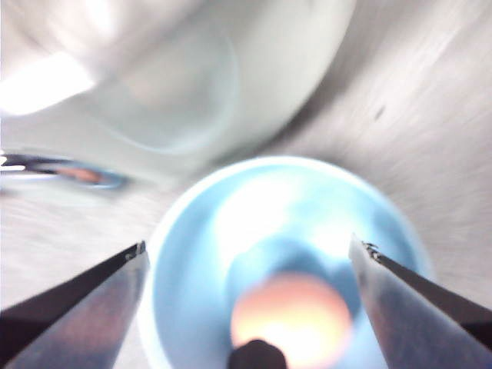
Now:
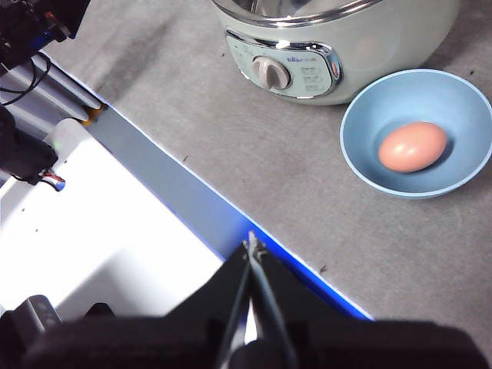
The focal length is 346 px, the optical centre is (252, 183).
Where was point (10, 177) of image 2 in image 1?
out of view
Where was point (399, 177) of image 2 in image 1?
hidden
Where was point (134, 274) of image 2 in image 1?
out of view
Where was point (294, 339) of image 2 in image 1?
on the gripper
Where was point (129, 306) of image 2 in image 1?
out of view
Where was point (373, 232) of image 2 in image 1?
out of view
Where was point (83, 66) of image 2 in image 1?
out of view
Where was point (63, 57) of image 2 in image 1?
out of view
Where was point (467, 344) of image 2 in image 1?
on the gripper
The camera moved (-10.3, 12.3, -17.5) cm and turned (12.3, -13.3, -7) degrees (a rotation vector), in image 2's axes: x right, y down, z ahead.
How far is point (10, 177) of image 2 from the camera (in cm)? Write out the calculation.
In image 1: out of view, so can't triangulate
Estimated depth: about 54.7 cm
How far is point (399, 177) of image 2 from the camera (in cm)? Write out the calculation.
In image 1: hidden, so can't triangulate
Estimated depth: about 32.8 cm
